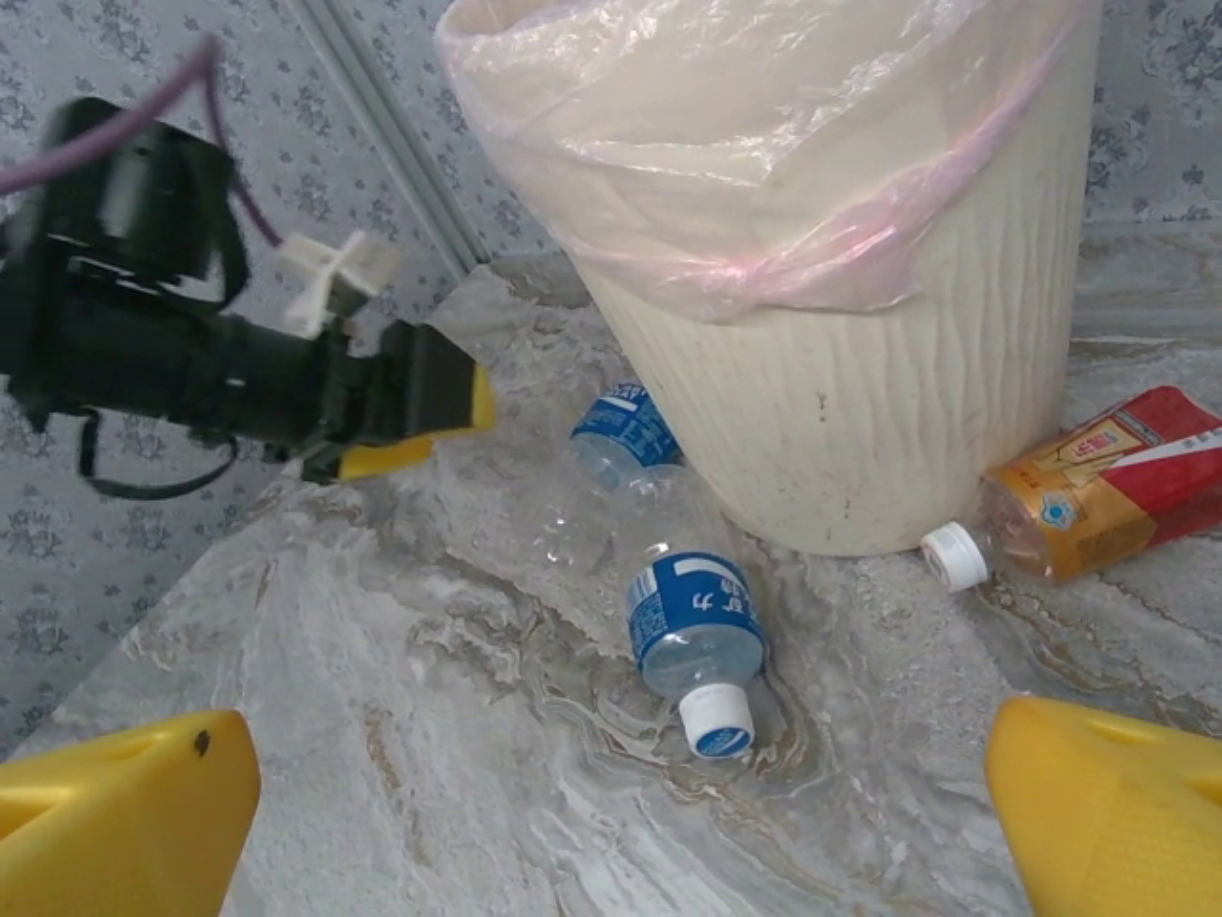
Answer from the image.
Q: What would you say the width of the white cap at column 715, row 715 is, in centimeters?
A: 2.9cm.
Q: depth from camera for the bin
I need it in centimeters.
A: 24.1cm.
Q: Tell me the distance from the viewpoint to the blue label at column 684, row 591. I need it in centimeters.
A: 35.6cm.
